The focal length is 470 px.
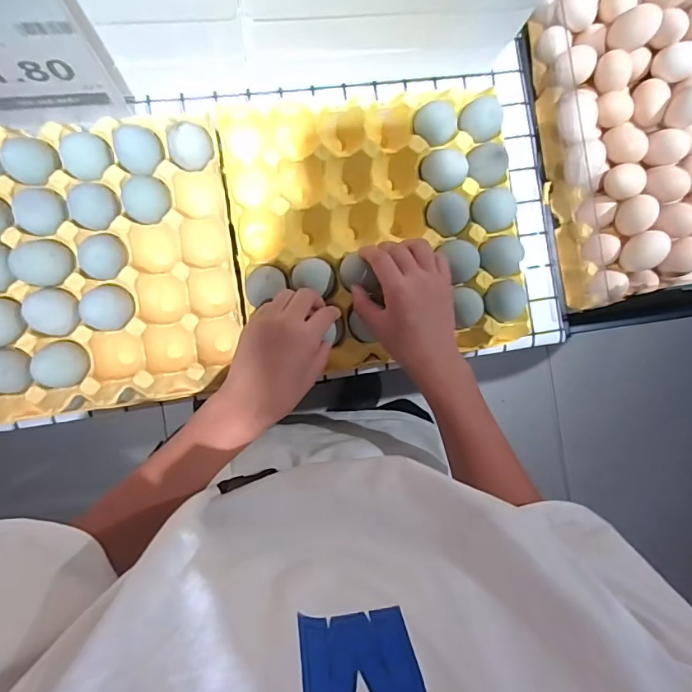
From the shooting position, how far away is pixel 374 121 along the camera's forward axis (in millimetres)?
501

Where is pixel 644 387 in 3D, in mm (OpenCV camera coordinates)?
(995, 139, 1551)

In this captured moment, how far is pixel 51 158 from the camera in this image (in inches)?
17.66

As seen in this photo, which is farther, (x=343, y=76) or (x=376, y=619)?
(x=343, y=76)

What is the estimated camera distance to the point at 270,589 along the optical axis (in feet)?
0.801

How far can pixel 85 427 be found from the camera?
1264 millimetres

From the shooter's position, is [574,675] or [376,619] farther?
[376,619]

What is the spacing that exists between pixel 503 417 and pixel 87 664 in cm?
150.9

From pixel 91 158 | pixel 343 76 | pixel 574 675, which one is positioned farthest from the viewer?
pixel 343 76

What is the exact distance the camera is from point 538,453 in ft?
4.951

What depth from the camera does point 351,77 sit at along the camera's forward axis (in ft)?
1.818

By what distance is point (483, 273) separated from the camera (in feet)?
1.594

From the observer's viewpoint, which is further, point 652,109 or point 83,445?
point 83,445

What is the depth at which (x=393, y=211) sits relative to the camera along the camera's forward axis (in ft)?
1.665

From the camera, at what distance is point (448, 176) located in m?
0.484

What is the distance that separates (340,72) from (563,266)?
364 mm

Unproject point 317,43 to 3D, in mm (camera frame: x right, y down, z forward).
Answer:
(-30, -316, 486)

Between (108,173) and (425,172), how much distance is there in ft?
1.036

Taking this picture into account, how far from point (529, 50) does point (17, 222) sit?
623 millimetres

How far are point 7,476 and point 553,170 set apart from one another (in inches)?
57.37

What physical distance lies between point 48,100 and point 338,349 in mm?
391

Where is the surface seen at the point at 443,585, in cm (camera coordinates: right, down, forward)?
(5.2, 12.7, 24.7)

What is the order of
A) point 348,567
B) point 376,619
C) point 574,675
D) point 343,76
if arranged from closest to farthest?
point 574,675, point 376,619, point 348,567, point 343,76
